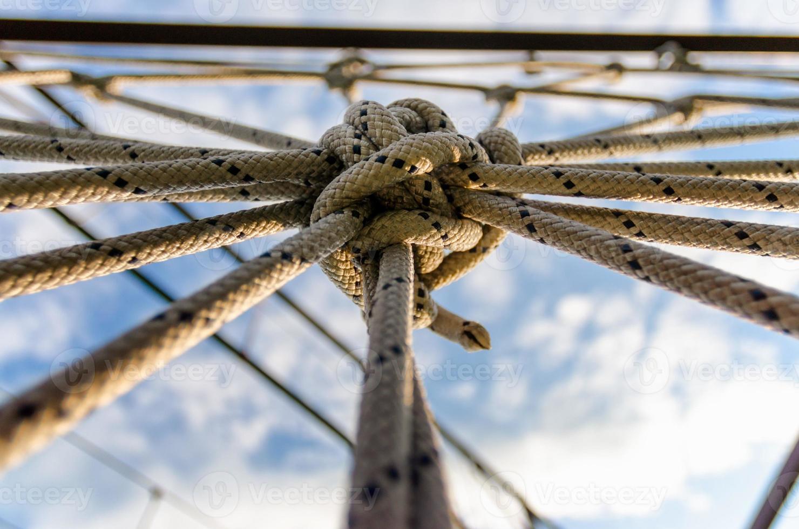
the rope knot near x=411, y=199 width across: 0.085 m
